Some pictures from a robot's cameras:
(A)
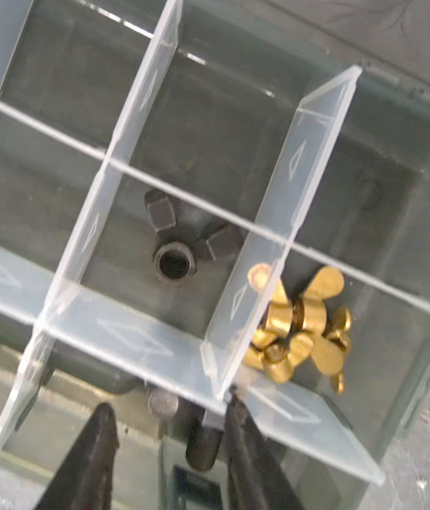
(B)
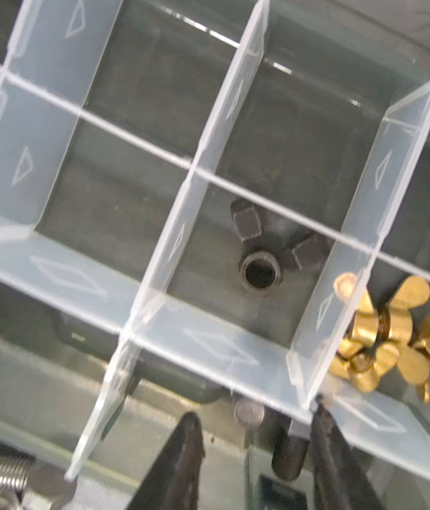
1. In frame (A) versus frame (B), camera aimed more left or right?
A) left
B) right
B) right
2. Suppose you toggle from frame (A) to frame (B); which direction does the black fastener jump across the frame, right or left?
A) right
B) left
A) right
